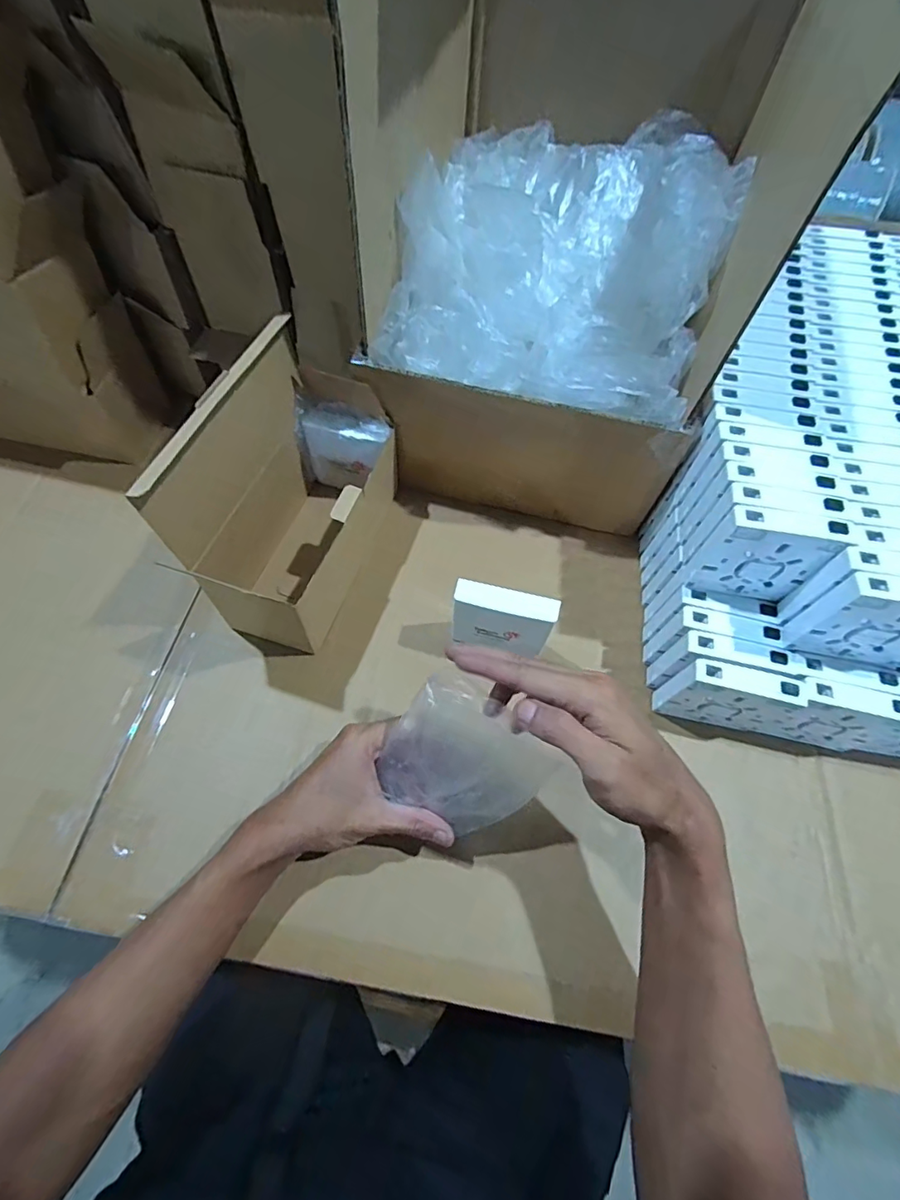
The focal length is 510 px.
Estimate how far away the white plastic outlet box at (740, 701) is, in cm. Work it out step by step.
Endpoints: (661, 686), (808, 716)
Actual size ≈ 12.6 cm
Size in pixels = √((808 − 661)² + (716 − 686)²) = 150 px
Distance = focal length × actual size ÷ size in pixels = 510 × 12.6 ÷ 150 = 42.8 cm
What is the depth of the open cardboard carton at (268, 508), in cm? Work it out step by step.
Endpoints: (392, 434), (222, 617)
Actual size ≈ 21.9 cm
Size in pixels = √((392 − 222)² + (617 − 434)²) = 250 px
Distance = focal length × actual size ÷ size in pixels = 510 × 21.9 ÷ 250 = 44.7 cm
